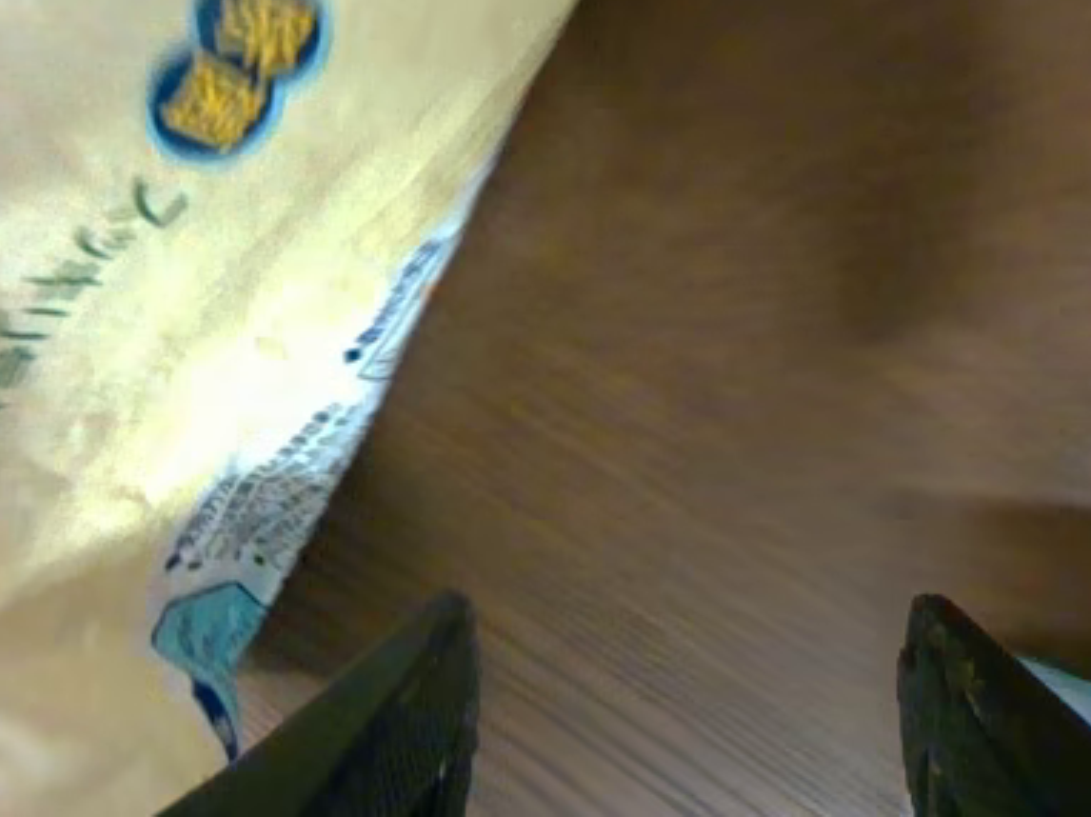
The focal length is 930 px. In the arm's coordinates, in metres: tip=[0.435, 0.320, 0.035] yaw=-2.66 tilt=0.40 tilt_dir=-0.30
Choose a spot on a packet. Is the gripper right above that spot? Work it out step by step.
Packet: at (169, 58)
Spot straight below the gripper: (767, 503)
Offset right in the image ≈ -0.045 m
Offset up in the image ≈ 0.058 m
Image right, in the arm's axes = (cos(yaw), sin(yaw)) = (cos(-2.66), sin(-2.66)) = (-0.886, -0.463)
Image up, in the arm's axes = (-sin(yaw), cos(yaw)) = (0.463, -0.886)
Move = offset right · image right + offset up · image up = -0.045 · (-0.886, -0.463) + 0.058 · (0.463, -0.886) = (0.067, -0.031) m
Goal = tip + move = (0.435, 0.320) + (0.067, -0.031) = (0.502, 0.289) m
Length of the move = √(0.067² + (-0.031)²) = 0.074 m
Lined up (within 0.02 m)? 0.074 ≥ 0.02, so no
